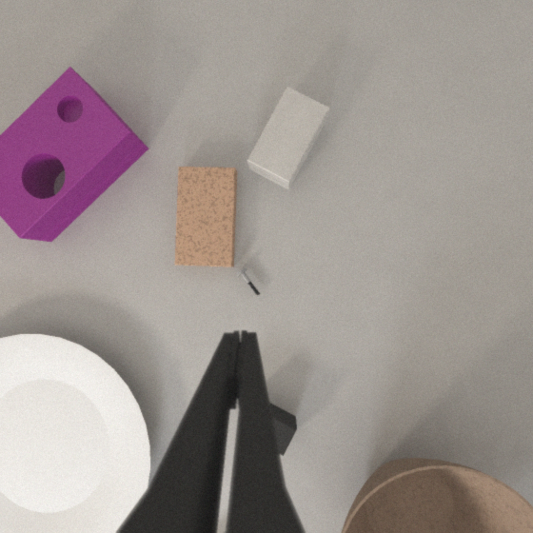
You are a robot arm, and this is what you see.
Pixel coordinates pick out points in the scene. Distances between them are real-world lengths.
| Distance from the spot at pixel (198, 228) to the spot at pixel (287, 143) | 0.120 m |
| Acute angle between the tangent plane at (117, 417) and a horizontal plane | 20 deg |
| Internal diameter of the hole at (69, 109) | 0.026 m |
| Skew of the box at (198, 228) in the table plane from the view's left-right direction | 88 deg |
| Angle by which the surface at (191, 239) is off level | 0 deg |
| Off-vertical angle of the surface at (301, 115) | 90 deg |
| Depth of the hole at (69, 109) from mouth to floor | 0.009 m |
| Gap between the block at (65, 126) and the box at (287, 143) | 0.112 m |
